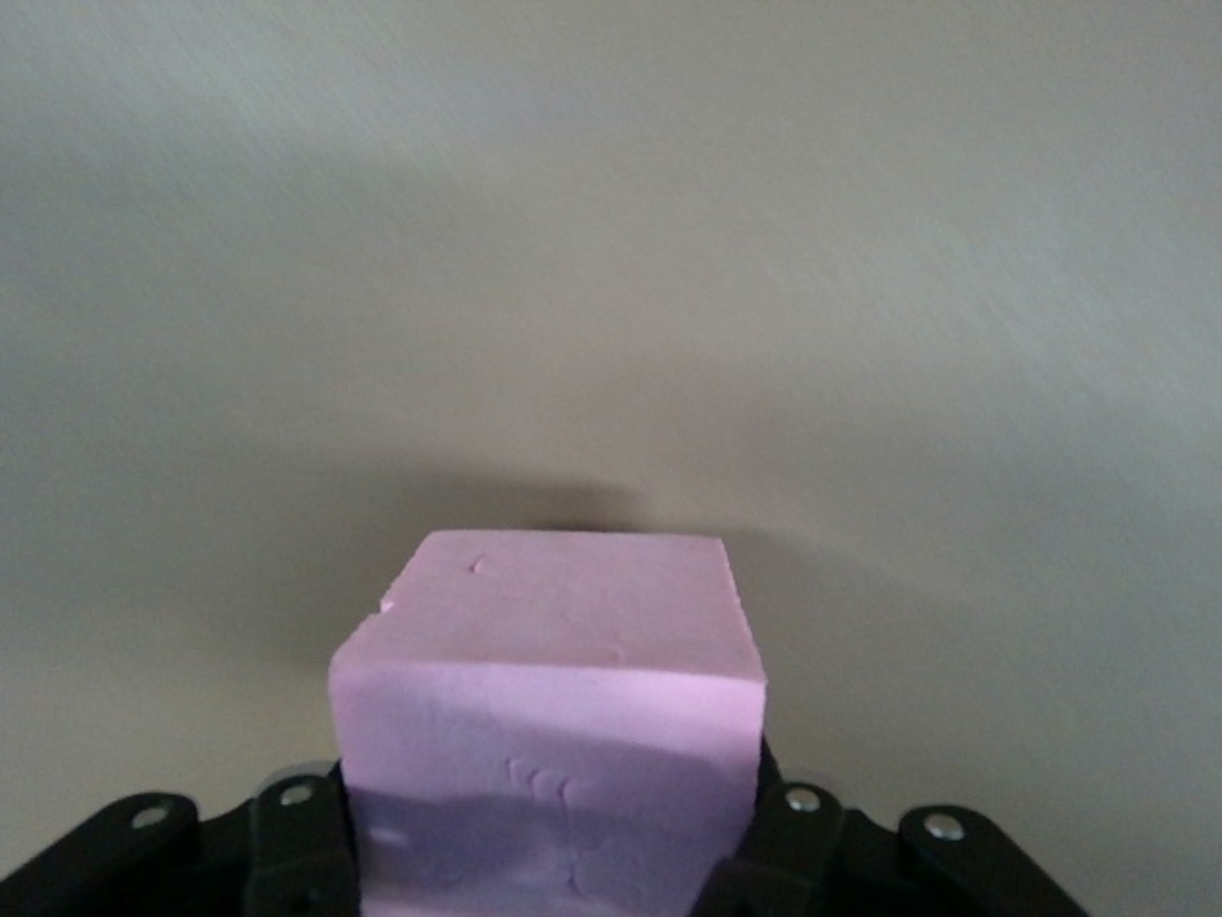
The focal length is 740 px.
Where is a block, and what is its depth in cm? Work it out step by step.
Location: (548, 696)
Opposite edges: (335, 724), (760, 724)
Span in pixels = 760 − 335 = 425 px
True span ≈ 6.2 cm
Depth = focal length × true span ÷ span in pixels = 740 × 6.2 ÷ 425 = 10.8 cm
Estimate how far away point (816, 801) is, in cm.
11.2
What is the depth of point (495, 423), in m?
0.186
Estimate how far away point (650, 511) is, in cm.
19.1
